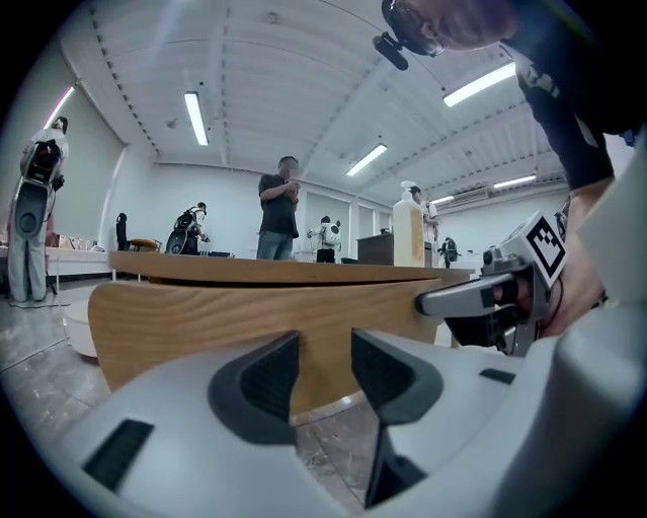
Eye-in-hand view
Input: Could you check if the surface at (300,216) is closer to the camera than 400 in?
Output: Yes.
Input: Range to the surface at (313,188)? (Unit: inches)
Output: ~164.2 in.
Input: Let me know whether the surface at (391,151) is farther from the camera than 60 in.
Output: Yes.
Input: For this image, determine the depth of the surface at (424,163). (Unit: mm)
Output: ~2939 mm.
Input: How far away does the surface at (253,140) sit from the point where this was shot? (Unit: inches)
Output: ~99.1 in.
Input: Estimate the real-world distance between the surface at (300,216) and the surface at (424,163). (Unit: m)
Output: ~3.435 m.
